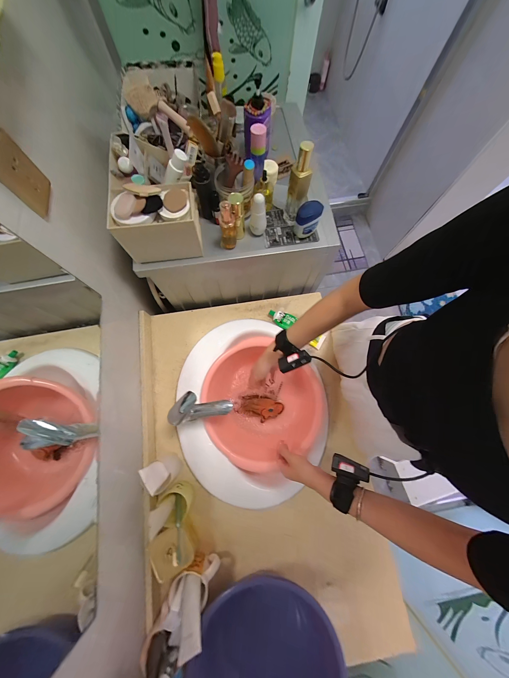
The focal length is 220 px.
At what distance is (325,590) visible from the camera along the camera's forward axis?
58.3 centimetres

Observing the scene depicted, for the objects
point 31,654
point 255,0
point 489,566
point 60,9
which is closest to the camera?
point 489,566

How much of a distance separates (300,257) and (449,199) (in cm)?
110.0

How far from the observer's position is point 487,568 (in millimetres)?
273

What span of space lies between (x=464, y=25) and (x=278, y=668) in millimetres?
1993

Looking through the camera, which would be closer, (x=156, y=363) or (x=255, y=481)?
(x=255, y=481)

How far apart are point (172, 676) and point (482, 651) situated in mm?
798

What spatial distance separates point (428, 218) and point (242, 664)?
1870 millimetres

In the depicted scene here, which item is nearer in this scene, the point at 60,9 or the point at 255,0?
the point at 60,9

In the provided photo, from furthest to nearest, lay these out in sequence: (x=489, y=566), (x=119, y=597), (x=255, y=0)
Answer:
(x=255, y=0)
(x=119, y=597)
(x=489, y=566)

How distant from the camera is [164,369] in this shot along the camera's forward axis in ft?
2.402

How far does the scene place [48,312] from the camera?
68.8 cm

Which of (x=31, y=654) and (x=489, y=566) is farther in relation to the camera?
(x=31, y=654)

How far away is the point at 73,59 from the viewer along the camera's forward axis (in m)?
0.696

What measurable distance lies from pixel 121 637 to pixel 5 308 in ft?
2.811

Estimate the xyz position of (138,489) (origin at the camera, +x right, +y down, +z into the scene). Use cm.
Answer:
(-28.5, 37.1, 55.1)

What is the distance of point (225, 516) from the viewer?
634mm

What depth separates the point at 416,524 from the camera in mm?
351

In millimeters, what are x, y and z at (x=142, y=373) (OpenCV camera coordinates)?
(-341, 106, 681)

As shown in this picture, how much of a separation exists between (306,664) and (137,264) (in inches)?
42.64

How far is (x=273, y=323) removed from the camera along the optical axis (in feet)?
2.541

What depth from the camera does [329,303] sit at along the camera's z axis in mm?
412

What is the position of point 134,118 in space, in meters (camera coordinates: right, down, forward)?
(-0.347, -0.638, 0.647)
